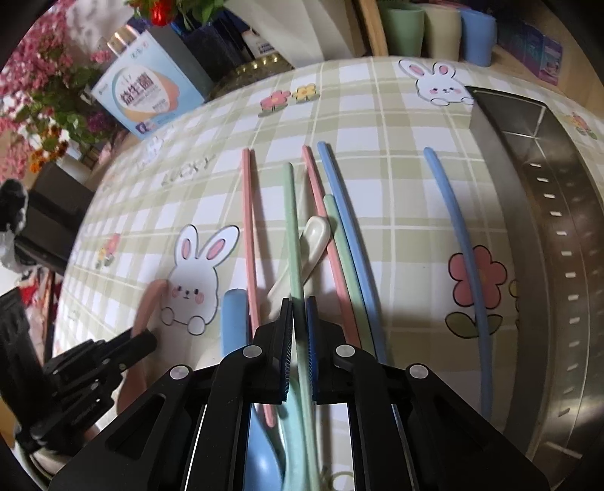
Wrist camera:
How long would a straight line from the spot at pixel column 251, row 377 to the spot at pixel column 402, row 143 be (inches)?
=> 7.2 inches
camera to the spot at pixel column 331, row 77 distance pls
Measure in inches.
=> 8.7 inches
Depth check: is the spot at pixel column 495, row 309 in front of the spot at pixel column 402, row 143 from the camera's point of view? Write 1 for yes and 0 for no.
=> 1
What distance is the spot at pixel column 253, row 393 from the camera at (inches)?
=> 2.6 inches
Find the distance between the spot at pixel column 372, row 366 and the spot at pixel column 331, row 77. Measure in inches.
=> 11.4 inches
